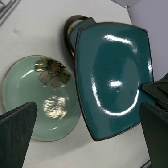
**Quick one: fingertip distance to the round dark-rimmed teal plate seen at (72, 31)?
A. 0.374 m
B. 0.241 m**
A

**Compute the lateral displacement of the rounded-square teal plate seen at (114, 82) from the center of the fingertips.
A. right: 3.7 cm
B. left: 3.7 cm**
A

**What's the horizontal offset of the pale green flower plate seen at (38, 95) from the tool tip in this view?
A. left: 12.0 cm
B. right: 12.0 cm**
A

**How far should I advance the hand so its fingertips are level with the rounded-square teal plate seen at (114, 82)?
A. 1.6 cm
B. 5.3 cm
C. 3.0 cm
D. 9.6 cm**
D

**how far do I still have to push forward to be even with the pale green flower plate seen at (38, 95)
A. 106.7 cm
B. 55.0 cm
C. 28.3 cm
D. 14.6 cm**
D

